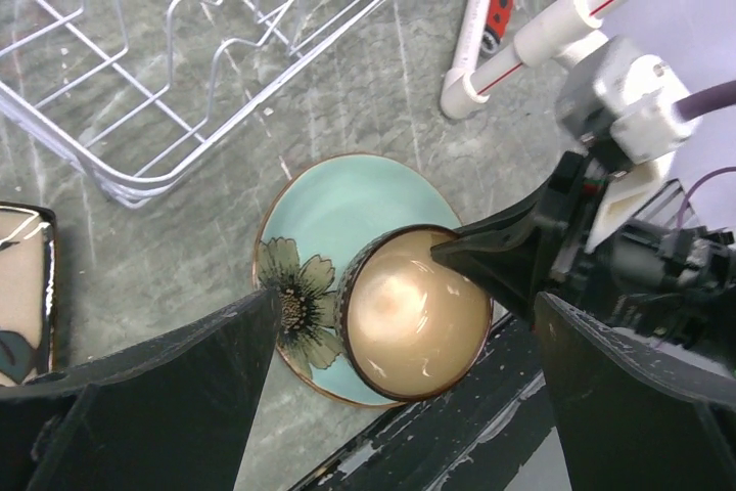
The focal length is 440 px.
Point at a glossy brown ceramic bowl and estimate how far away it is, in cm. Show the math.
Pixel: (411, 309)
Edges: (374, 240), (448, 389)
Apparent size = sqrt((448 - 374)^2 + (389 - 240)^2) = 166 px
Actual size ≈ 10.8 cm
Depth = focal length * actual size / apparent size = 440 * 10.8 / 166 = 28.6 cm
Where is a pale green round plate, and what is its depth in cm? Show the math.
Pixel: (357, 196)
Edges: (306, 382), (384, 157)
Apparent size = sqrt((384 - 306)^2 + (382 - 157)^2) = 238 px
Actual size ≈ 18.9 cm
Depth = focal length * actual size / apparent size = 440 * 18.9 / 238 = 34.9 cm
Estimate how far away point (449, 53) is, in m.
0.485
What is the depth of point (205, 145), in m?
0.251
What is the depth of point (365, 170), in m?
0.367
